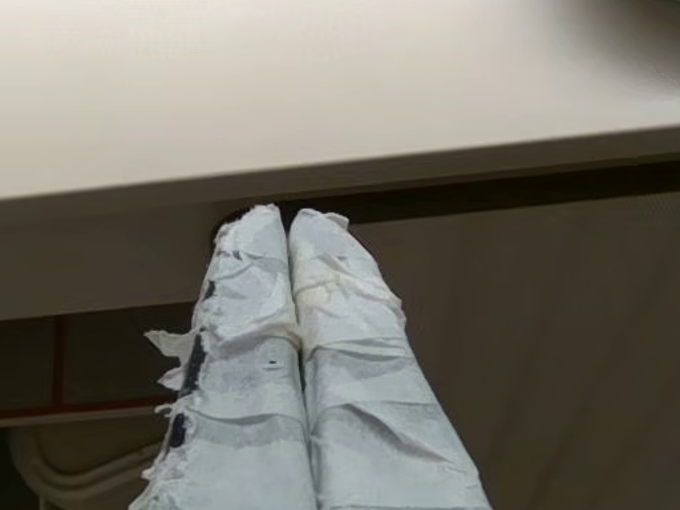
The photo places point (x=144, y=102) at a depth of 13.3in.
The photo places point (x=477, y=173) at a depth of 13.1in.
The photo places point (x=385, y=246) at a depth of 13.8in.
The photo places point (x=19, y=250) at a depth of 13.5in.
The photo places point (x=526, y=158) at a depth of 13.0in.
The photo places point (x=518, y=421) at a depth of 20.4in.
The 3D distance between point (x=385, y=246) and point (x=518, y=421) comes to 8.4in.
